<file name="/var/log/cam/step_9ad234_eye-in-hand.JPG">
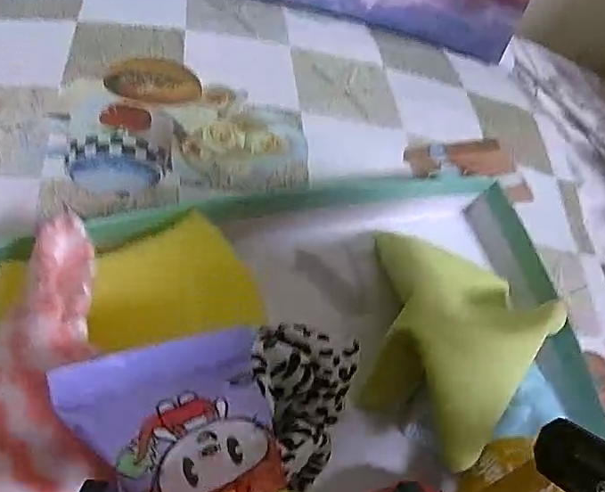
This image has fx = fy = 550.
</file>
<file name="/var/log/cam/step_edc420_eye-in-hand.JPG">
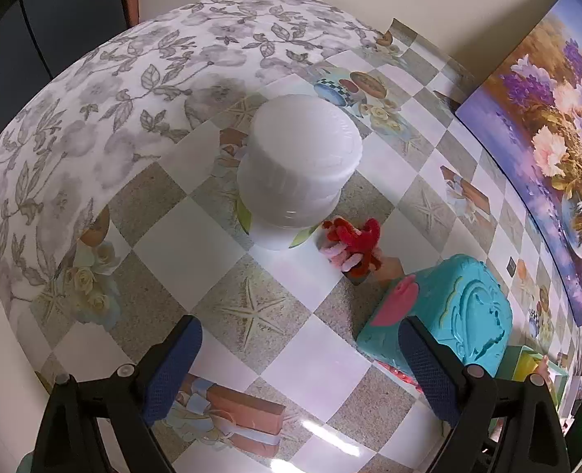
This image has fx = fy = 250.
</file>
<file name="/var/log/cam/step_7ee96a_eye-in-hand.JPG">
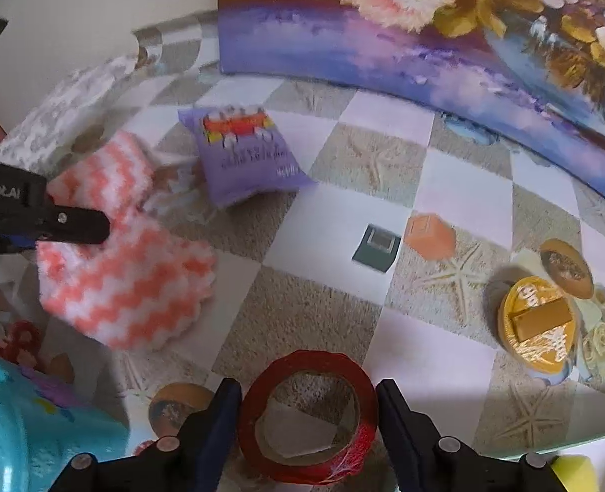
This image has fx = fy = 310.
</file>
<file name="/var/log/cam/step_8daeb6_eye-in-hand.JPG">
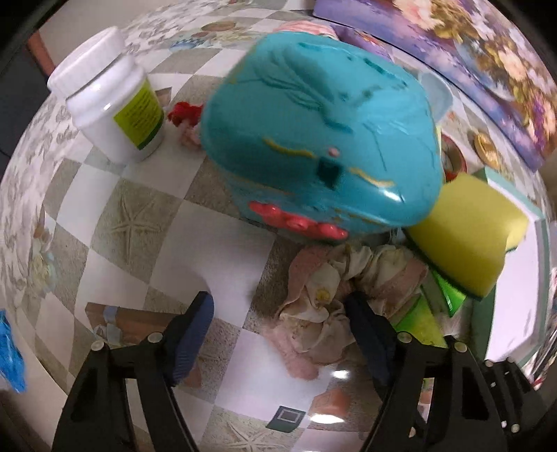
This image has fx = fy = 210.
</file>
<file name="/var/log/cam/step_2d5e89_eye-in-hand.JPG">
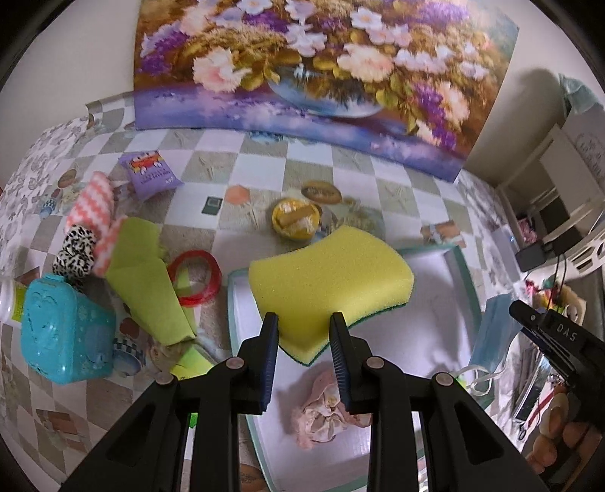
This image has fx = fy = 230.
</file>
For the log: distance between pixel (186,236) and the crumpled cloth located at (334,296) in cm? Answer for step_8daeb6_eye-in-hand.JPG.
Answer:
Looks like 9.4 cm.
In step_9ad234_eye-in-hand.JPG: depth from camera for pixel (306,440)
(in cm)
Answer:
Roughly 16.4 cm.
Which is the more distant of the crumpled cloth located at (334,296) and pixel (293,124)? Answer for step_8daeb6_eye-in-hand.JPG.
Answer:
I think the crumpled cloth located at (334,296).
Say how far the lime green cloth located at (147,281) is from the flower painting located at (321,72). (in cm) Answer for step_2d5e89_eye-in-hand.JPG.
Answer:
That's roughly 32.7 cm.
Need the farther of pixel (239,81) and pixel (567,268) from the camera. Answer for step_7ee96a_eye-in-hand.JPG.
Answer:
pixel (239,81)
